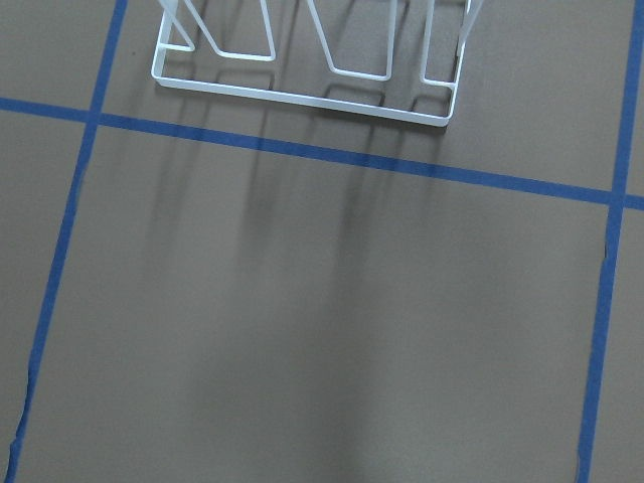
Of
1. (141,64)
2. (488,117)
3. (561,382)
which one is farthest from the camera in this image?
(141,64)

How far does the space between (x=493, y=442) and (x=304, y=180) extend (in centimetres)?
22.9

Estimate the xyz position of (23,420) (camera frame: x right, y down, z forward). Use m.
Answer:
(-0.225, 0.135, 0.347)

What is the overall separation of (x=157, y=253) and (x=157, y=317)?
0.158 feet

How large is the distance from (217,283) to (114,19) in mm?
231

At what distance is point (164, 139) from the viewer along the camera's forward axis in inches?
14.23

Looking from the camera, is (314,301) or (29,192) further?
(29,192)

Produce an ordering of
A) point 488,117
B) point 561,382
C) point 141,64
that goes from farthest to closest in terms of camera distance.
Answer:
point 141,64 > point 488,117 > point 561,382

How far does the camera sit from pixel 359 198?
346 mm

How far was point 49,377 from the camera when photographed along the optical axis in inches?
13.73

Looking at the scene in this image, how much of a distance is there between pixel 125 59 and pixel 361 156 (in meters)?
0.205

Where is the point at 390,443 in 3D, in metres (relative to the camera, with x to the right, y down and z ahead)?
(0.048, 0.143, 0.327)

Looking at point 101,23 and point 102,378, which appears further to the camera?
point 101,23

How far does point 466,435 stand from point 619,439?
4.05 inches

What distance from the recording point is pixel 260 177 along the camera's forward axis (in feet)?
1.157

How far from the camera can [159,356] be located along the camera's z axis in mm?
345

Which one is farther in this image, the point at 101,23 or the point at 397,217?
the point at 101,23

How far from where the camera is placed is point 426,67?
346mm

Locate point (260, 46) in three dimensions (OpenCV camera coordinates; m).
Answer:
(-0.049, -0.151, 0.363)

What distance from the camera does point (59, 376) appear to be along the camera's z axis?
1.143 feet

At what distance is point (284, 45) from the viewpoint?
36.2cm

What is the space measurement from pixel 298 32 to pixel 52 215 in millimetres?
238

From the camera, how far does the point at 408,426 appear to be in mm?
327
